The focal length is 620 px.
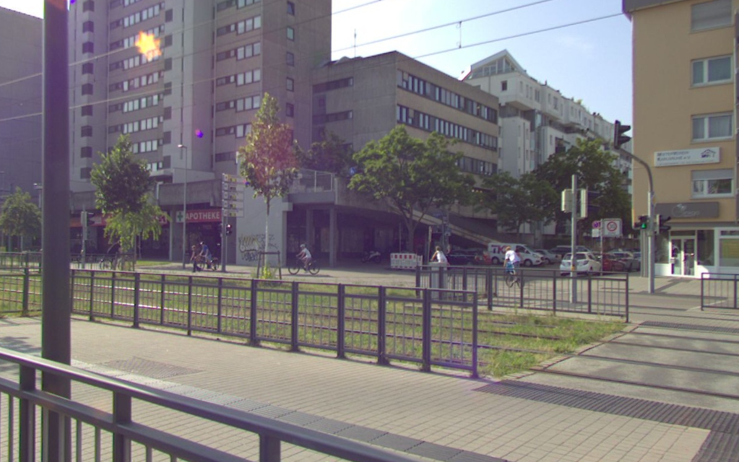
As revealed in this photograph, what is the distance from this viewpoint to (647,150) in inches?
1364

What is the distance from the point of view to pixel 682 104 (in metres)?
33.8

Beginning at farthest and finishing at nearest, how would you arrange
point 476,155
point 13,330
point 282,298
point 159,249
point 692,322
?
1. point 476,155
2. point 159,249
3. point 282,298
4. point 692,322
5. point 13,330

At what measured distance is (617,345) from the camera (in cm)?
1025

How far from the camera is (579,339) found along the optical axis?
10457mm

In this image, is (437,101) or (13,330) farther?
(437,101)

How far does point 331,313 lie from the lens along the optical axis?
8.12m

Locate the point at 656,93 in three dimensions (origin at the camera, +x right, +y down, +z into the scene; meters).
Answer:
(14.81, -7.01, 34.46)

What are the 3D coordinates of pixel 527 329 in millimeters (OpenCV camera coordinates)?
(2911, 1789, 12103)

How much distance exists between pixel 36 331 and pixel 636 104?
33.0 metres

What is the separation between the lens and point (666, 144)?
3415cm

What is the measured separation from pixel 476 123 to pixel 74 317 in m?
71.9

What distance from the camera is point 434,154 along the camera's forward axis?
147 ft

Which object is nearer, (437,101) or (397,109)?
(397,109)

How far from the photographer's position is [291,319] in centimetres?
1311

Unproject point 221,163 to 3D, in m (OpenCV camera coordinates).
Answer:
(-16.47, -7.33, 66.80)

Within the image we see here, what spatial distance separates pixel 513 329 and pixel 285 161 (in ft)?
37.7

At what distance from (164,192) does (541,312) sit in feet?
143

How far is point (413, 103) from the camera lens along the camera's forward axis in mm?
66835

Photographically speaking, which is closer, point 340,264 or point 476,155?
point 340,264

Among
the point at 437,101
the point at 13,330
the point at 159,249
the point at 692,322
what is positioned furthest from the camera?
the point at 437,101

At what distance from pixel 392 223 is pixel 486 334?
44.0 metres

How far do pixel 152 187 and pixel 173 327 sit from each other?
54.7ft
